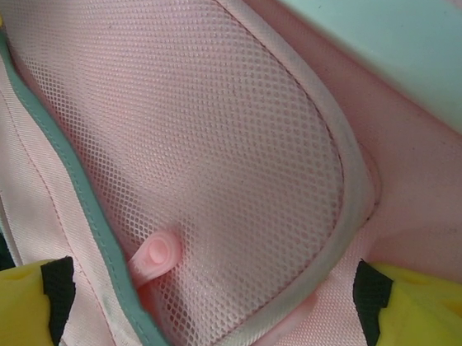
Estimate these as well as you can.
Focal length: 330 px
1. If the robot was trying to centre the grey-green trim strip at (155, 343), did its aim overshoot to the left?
no
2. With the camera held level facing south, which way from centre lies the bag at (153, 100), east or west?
east
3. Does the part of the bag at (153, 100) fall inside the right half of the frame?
no
